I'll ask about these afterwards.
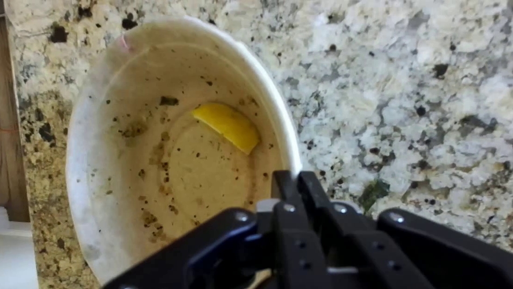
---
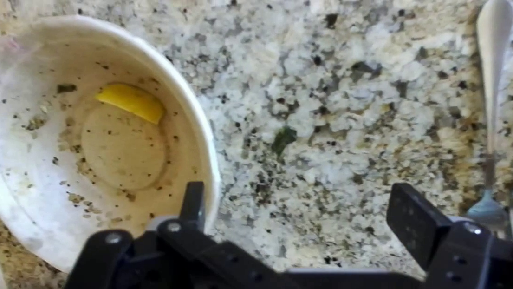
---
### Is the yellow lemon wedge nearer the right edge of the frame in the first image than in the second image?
yes

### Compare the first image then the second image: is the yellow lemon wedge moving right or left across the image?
left

